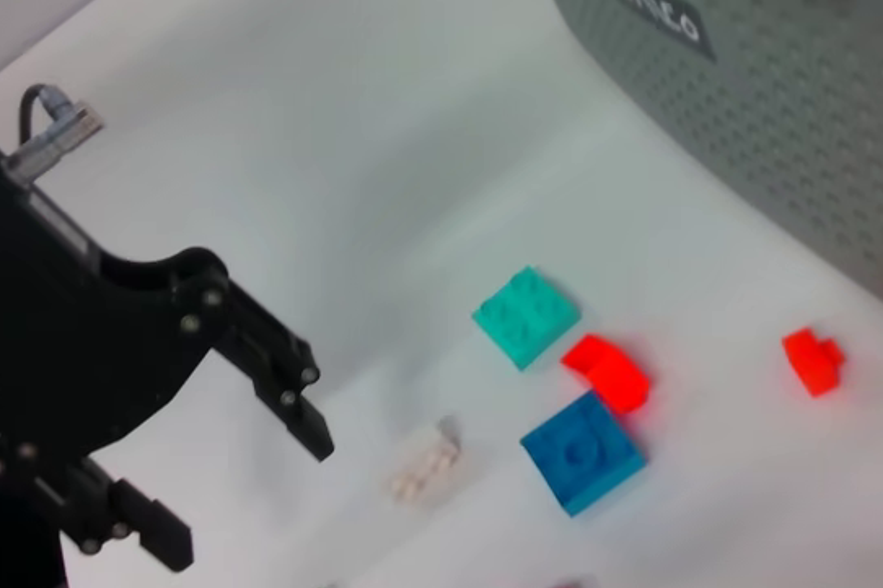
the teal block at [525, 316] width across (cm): 3.4
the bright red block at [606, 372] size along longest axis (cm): 3.4
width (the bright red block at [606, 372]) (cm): 1.7
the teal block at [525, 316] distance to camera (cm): 38.2
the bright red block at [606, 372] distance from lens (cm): 34.4
